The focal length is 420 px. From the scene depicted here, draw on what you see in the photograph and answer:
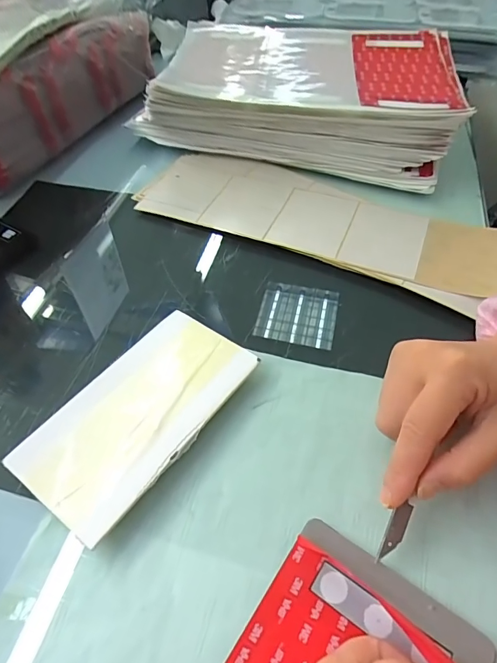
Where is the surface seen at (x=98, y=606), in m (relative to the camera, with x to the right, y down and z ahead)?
(-0.076, 0.140, 0.213)

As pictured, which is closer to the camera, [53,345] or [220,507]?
[220,507]

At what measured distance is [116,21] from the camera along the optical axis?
0.51 m

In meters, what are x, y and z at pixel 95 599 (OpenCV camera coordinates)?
(-0.079, 0.137, 0.215)

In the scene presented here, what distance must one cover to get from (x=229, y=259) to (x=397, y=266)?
152 mm

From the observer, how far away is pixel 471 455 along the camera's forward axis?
0.22 metres

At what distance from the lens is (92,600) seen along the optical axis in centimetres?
21.4

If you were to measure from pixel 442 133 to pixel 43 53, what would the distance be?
410mm

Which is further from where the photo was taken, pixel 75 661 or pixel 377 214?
pixel 377 214

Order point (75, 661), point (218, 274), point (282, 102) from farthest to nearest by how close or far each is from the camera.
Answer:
point (282, 102)
point (218, 274)
point (75, 661)

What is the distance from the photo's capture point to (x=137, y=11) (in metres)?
0.52

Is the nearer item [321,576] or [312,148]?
[321,576]

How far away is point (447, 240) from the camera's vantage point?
38.1cm

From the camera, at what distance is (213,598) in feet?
0.71

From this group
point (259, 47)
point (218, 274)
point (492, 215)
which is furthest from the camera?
point (492, 215)

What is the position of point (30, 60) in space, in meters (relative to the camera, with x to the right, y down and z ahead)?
(-0.216, -0.269, 0.416)

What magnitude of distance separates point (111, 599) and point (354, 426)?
6.70 inches

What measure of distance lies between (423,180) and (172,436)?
0.35 m

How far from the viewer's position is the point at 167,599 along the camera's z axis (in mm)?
217

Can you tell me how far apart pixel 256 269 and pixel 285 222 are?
0.07m

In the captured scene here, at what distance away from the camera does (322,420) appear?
0.28 meters

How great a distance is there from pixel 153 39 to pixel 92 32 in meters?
0.24

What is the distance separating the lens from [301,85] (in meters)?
0.44
